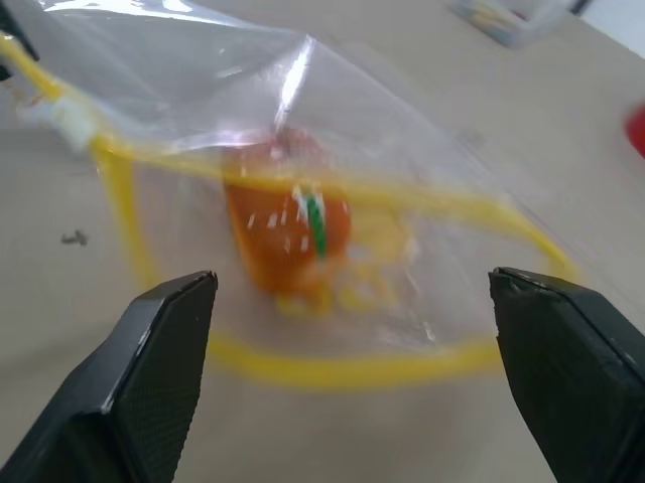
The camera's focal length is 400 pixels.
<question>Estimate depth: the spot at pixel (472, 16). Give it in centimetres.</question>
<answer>40.3</answer>
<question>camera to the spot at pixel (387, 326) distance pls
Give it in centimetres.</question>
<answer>15.6</answer>
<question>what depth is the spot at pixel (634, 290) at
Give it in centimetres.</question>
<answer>21.3</answer>
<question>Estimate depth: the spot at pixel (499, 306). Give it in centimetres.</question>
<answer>9.4</answer>
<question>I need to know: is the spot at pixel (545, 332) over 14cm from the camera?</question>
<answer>no</answer>
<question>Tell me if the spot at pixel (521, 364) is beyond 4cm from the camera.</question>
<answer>yes</answer>
